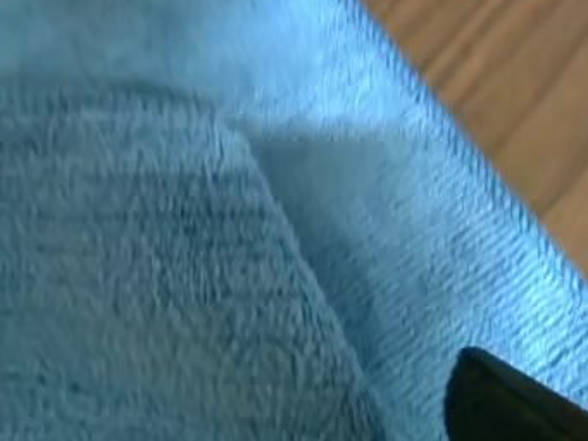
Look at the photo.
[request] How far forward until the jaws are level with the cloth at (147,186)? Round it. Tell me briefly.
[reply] Estimated 4 centimeters.
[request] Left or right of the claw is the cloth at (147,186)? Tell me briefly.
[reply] Left.
